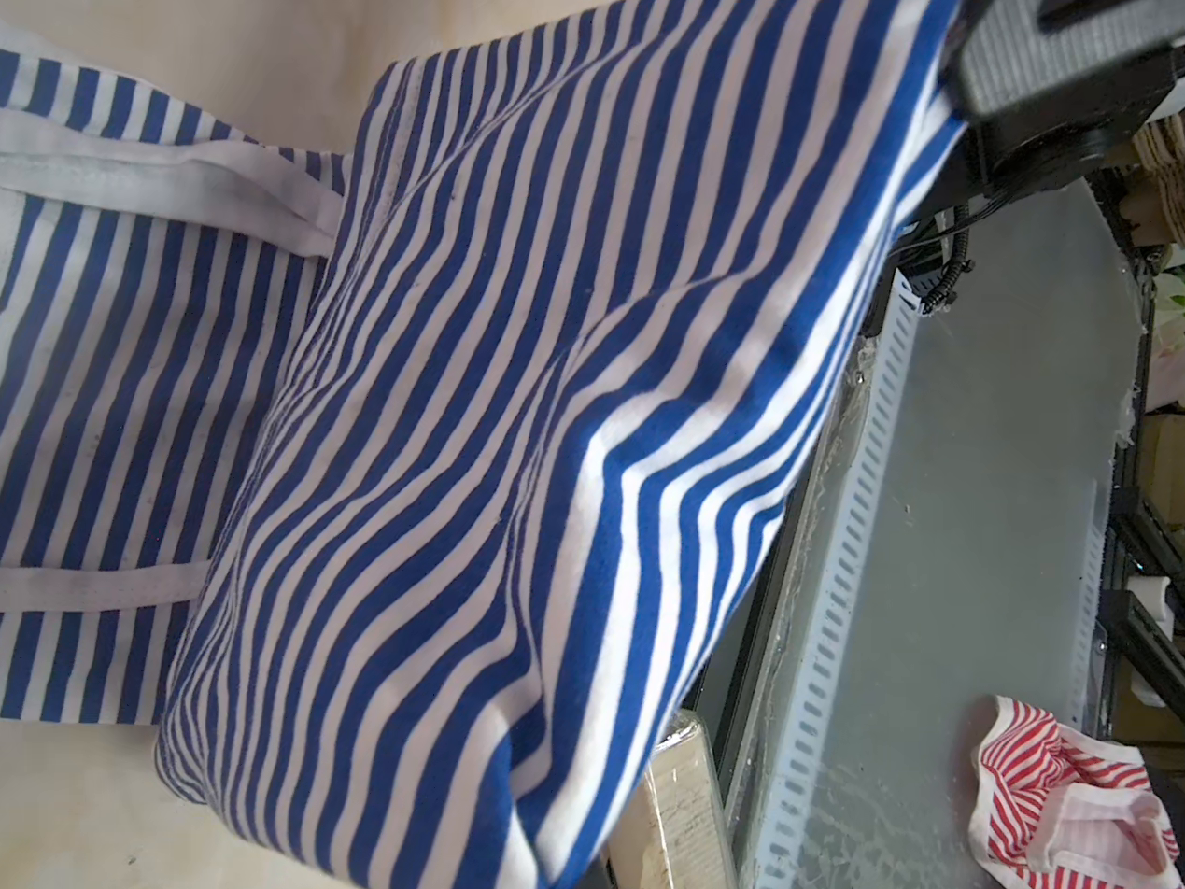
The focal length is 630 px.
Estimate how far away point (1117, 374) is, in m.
0.670
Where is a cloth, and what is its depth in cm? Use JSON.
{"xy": [1070, 833], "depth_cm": 47.3}
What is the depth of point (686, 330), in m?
0.088
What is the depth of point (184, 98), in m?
0.215
